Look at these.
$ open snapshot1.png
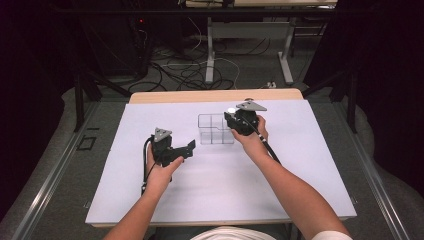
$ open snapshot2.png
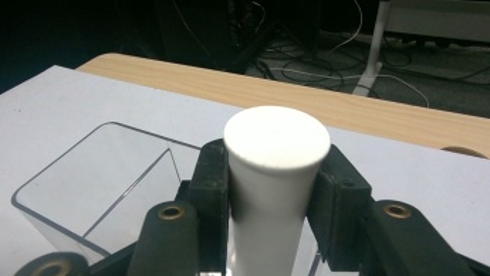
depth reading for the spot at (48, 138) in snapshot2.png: 0.329 meters.
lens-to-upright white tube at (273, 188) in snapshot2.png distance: 0.076 meters.
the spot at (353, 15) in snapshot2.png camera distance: 1.606 meters.
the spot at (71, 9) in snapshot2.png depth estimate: 1.098 meters.
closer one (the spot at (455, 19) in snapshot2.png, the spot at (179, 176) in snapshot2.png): The spot at (179, 176) in snapshot2.png.
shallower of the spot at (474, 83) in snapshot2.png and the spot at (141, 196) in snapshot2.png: The spot at (141, 196) in snapshot2.png.
